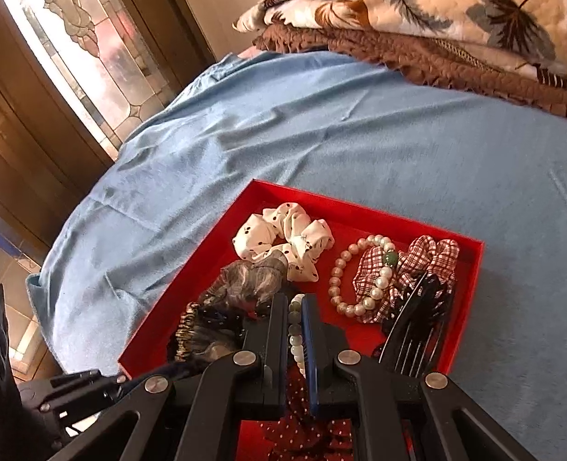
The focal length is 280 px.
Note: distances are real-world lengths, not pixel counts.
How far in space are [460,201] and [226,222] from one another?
9.52 inches

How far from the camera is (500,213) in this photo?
8.79 inches

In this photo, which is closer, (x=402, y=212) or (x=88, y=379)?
(x=88, y=379)

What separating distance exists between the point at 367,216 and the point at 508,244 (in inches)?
5.69

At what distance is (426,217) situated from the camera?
25.1cm

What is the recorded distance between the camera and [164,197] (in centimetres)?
40.5

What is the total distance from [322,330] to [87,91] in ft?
3.365

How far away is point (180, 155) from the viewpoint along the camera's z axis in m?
0.423

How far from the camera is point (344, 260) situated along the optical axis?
242mm

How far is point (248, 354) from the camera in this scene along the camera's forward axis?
7.9 centimetres

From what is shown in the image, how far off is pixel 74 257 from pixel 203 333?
366mm

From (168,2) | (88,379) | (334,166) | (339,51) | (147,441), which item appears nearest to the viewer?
(147,441)

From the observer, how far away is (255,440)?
17.2 centimetres

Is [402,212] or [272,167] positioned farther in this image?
[272,167]

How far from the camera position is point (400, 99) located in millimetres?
375

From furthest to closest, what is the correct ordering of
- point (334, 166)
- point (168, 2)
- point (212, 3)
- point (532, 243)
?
point (212, 3), point (168, 2), point (334, 166), point (532, 243)

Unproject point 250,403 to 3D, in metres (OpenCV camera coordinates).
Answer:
(-0.009, 0.046, 0.065)

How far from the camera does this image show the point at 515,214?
215 millimetres

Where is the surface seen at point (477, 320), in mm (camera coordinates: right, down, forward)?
(156, 73, 181)

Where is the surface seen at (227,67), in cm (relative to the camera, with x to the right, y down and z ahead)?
(-14.4, -41.4, 62.8)

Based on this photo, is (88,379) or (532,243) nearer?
(88,379)

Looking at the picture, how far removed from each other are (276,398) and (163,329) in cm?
22.1

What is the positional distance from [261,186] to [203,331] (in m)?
0.165
